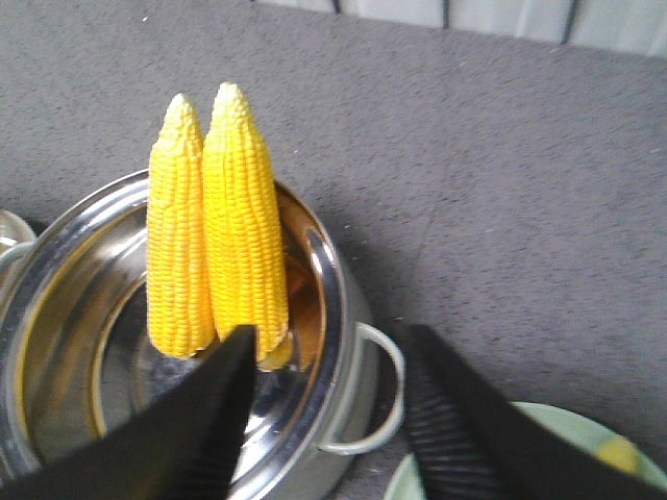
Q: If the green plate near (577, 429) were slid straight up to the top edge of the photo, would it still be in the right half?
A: Yes
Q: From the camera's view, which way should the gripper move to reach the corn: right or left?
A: Left
